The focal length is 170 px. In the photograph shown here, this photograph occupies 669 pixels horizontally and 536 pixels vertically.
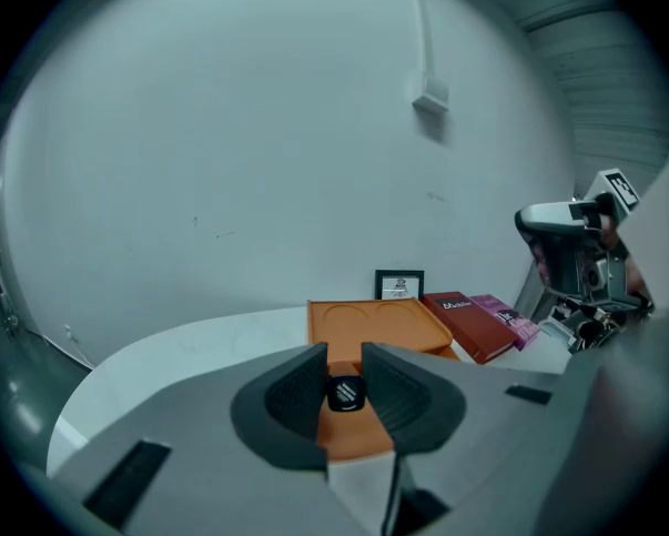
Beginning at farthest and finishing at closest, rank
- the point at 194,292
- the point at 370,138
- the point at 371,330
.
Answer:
the point at 194,292, the point at 370,138, the point at 371,330

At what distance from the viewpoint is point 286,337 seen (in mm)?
325

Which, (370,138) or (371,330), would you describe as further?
(370,138)

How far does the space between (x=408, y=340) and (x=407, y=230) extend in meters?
0.276

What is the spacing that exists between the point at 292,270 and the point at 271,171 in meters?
0.224

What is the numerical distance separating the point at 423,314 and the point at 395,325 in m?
0.077

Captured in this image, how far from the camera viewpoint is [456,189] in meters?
0.386

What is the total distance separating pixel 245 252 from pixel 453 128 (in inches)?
25.04

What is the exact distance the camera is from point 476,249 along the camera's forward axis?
0.482 metres

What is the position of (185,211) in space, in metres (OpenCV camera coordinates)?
(-0.336, -0.125, 0.295)

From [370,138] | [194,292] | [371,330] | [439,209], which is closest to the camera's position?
[371,330]

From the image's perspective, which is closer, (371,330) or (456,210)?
(371,330)

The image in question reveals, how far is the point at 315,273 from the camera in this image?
406 millimetres

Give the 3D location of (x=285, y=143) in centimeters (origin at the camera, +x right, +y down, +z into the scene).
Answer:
(-10.1, -25.4, 28.8)

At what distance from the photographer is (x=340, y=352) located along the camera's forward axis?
0.739 ft

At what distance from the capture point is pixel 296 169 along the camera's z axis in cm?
31.3

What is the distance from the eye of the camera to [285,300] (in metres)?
0.418

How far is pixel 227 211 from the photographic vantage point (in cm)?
31.7

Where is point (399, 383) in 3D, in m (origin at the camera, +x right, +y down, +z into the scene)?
(0.032, 0.058, 0.071)

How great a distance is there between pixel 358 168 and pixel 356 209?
9.2 centimetres

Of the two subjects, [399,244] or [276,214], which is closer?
[276,214]

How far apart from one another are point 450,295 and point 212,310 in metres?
0.705

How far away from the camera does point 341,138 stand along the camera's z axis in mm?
301
